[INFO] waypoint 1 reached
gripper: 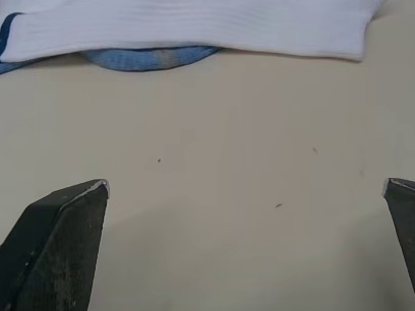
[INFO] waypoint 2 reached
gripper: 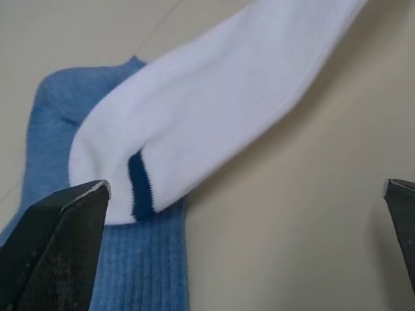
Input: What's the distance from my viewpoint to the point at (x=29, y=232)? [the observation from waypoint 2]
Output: 70 mm
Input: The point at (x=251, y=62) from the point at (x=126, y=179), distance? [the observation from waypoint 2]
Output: 62 mm
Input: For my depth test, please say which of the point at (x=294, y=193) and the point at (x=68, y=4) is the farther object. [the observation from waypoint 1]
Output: the point at (x=68, y=4)
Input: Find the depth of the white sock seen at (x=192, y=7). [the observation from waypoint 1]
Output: 197 mm
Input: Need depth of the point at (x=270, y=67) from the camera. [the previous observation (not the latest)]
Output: 173 mm
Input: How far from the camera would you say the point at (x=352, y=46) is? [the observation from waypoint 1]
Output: 179 mm
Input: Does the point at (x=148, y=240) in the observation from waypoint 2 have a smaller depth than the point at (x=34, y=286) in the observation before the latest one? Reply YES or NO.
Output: NO
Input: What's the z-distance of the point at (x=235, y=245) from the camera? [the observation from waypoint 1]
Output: 112 mm
